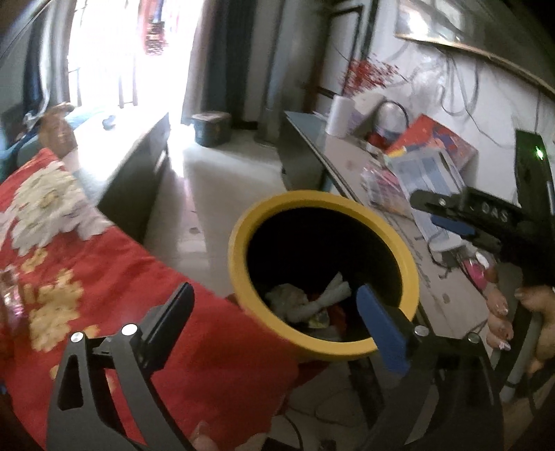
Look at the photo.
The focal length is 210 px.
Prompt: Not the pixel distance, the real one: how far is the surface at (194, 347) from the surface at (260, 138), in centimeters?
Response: 183.5 cm

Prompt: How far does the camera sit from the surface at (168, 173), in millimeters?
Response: 1261 mm

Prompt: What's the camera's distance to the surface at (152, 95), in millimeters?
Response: 1782 mm

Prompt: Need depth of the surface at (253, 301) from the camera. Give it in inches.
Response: 8.1 in

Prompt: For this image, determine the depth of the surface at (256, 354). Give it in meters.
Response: 0.117 m

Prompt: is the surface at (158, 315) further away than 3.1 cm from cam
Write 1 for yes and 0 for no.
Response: 1

